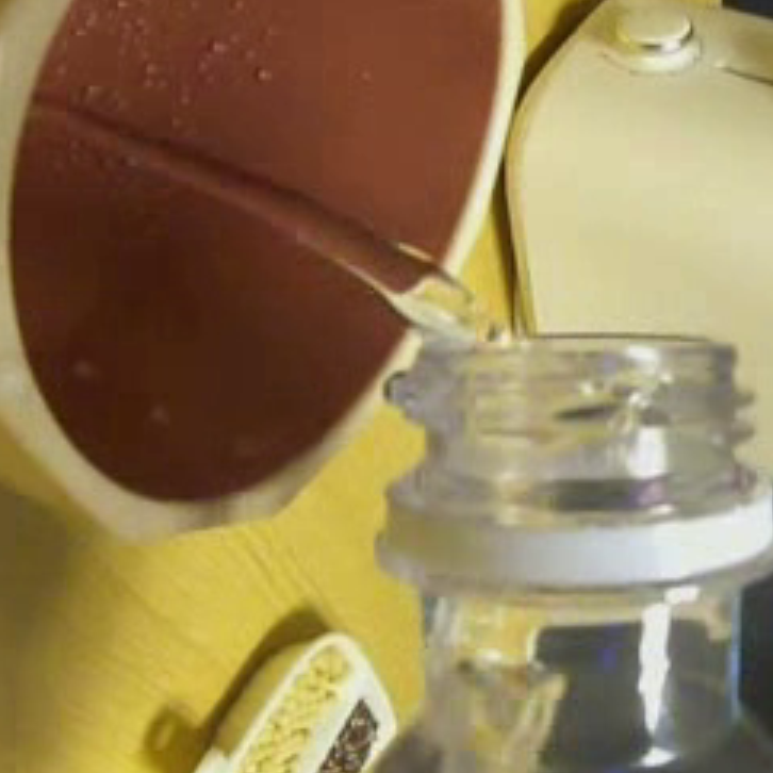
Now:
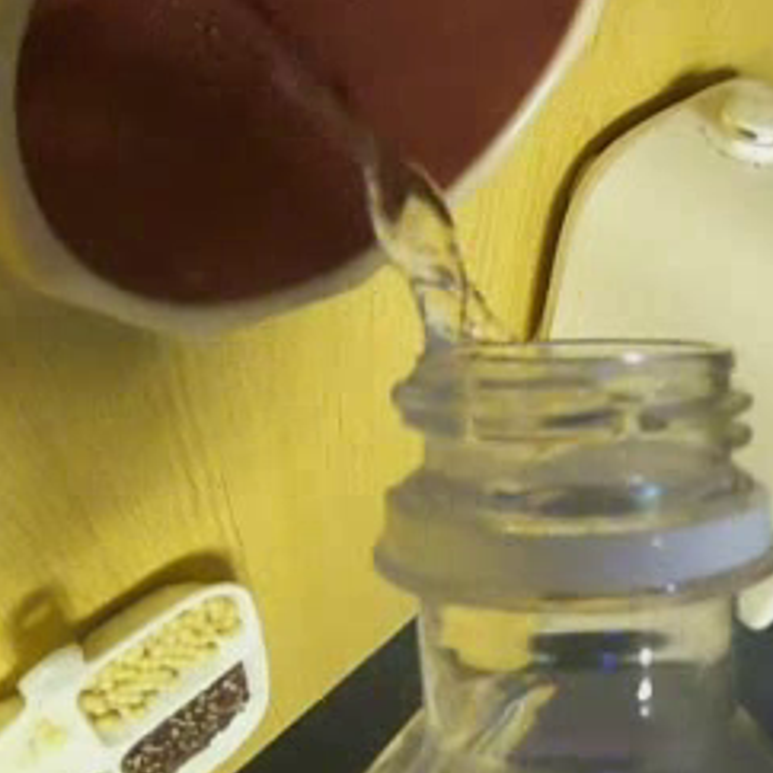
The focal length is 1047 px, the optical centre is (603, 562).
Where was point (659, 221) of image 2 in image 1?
[600, 157]
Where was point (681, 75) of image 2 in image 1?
[564, 6]
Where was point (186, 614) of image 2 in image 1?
[300, 677]
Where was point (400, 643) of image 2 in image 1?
hidden
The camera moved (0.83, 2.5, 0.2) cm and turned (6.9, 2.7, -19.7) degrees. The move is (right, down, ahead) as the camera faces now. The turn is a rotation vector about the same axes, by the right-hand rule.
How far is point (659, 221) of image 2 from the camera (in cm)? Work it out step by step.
Match in image 1: (600, 157)
Lens distortion: too large to triangulate
Depth by eye: about 34.7 cm
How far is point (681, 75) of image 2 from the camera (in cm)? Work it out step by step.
Match in image 1: (564, 6)
Lens distortion: too large to triangulate
Depth by eye: about 38.2 cm
